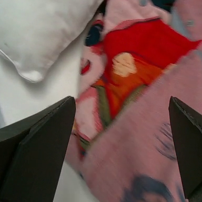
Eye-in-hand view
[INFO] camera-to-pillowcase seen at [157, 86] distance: 11 inches
